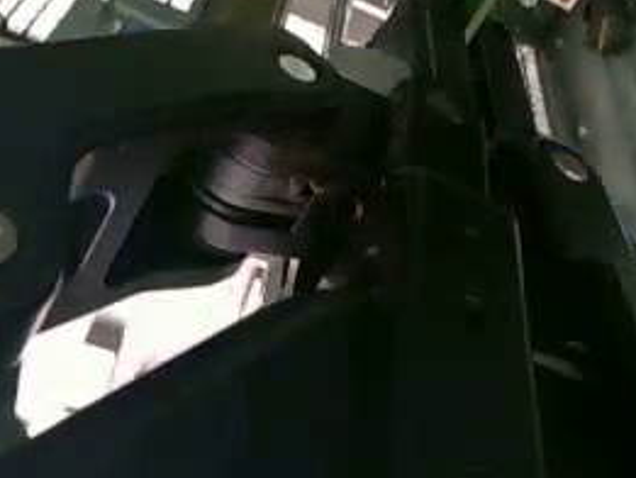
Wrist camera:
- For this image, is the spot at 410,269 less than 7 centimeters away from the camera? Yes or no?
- No
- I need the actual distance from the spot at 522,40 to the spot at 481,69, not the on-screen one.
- Approximately 23.0 centimeters
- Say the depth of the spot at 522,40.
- Approximately 36.1 centimeters
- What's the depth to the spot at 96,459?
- Approximately 6.7 centimeters
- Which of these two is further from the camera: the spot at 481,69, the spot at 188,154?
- The spot at 481,69
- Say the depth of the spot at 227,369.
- Approximately 7.7 centimeters
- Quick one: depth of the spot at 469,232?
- Approximately 9.3 centimeters
